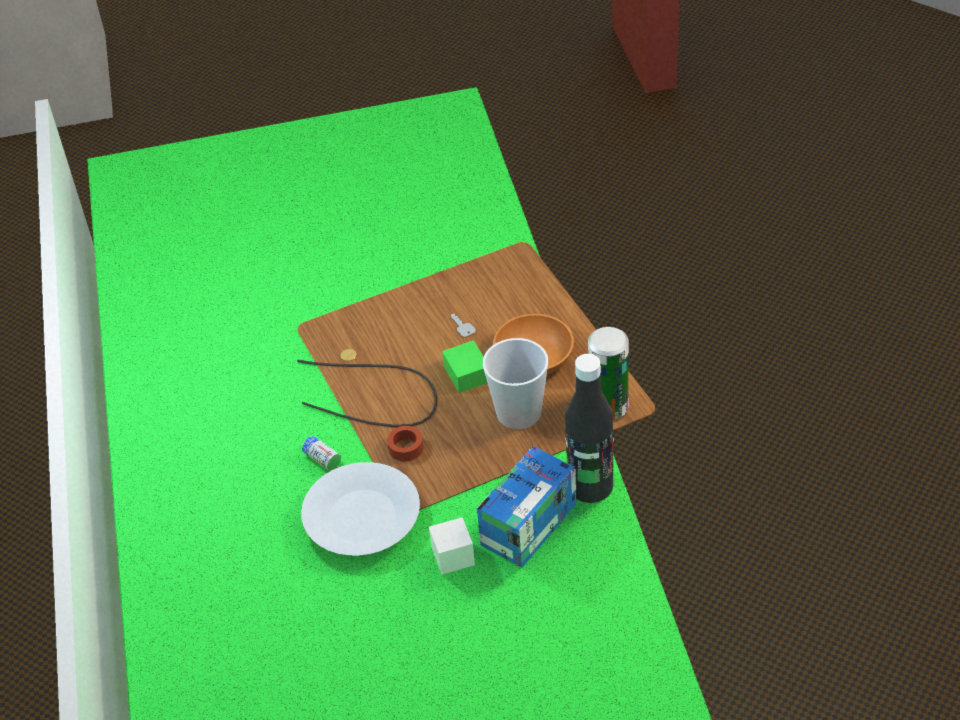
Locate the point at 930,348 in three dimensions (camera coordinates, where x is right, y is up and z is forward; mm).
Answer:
(941, 24, 3354)

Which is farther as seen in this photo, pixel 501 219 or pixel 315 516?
pixel 501 219

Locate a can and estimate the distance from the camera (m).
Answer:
[612, 366], 2.095 m

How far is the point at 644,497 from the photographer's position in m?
3.126

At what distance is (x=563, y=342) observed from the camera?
7.428 feet

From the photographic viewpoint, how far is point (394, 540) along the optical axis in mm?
2033

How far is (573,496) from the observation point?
2062mm

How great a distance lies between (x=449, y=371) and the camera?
2242mm

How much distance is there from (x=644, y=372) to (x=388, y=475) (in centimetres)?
133.6

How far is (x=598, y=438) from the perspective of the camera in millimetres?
1995

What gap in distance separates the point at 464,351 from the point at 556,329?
138mm

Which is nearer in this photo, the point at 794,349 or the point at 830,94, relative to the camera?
the point at 794,349

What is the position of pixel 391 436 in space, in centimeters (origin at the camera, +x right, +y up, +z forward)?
(-11.9, -10.3, 215.6)

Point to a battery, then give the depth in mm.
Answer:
(321,453), 2139 mm

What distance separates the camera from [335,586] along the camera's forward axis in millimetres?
2015

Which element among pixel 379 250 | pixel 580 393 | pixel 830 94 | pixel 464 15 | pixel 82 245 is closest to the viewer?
pixel 580 393

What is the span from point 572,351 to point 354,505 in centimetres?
39.8

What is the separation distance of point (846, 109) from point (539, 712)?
2.445 metres

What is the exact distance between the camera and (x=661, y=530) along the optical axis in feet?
10.064
